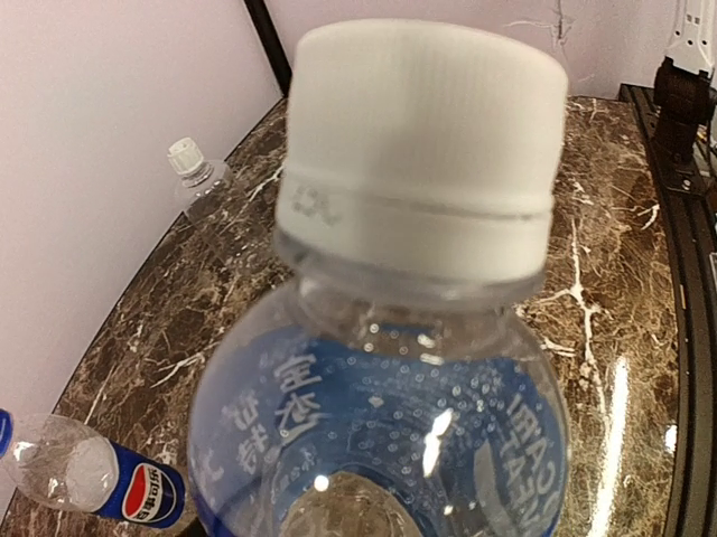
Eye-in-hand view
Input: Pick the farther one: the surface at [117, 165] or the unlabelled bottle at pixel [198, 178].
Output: The surface at [117, 165]
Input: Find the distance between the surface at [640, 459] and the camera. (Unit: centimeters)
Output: 22.2 cm
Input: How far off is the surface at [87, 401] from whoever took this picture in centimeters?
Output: 41.2 cm
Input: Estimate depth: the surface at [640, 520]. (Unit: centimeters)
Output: 19.2 cm
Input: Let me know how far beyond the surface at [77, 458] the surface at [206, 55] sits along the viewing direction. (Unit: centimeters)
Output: 45.3 cm
